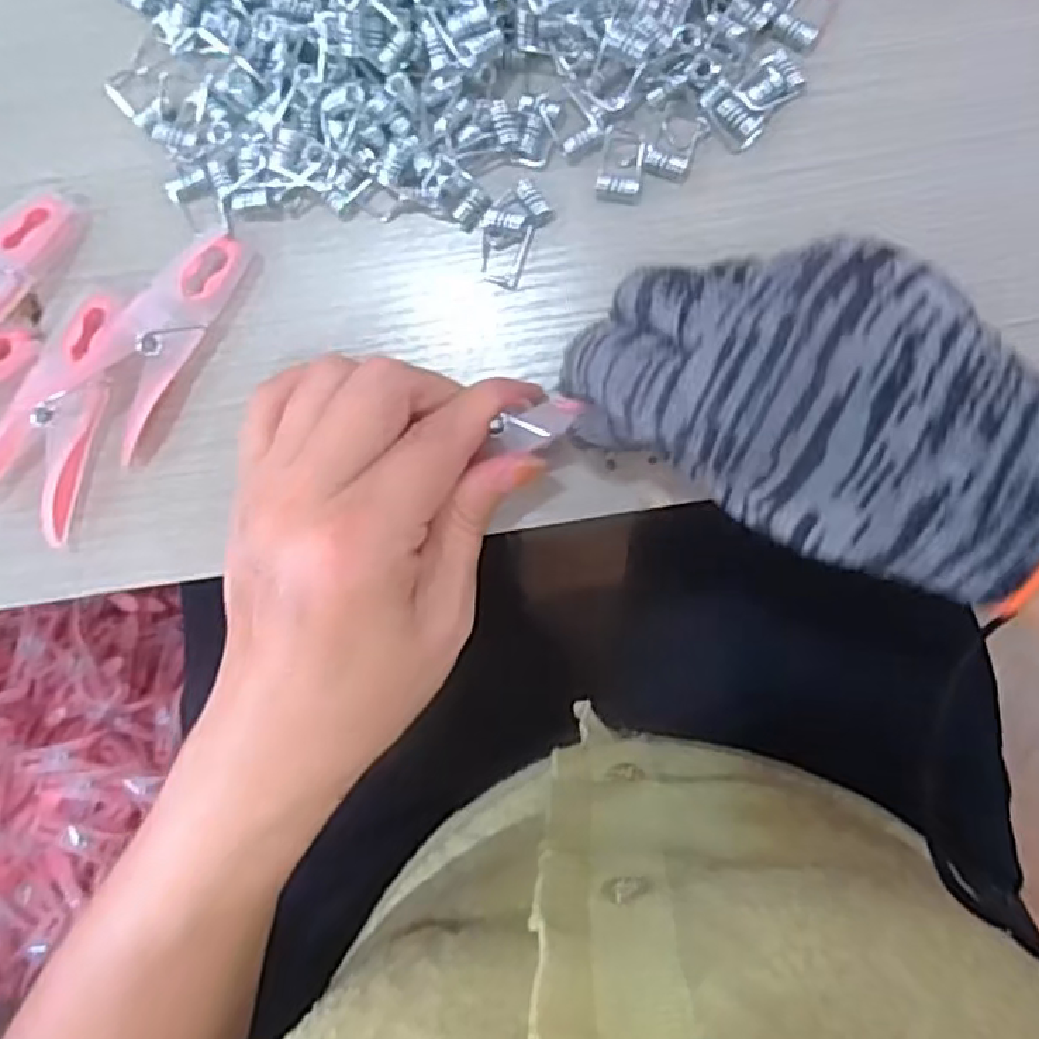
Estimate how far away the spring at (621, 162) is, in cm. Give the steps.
Edge pixels: (624, 129), (616, 202)
True size ≈ 2.4 cm
Apparent size = √((624 − 616)² + (202 − 129)²) = 73 px
Focal length ≈ 890 px
Depth = focal length × true size ÷ apparent size = 890 × 2.4 ÷ 73 = 29.3 cm
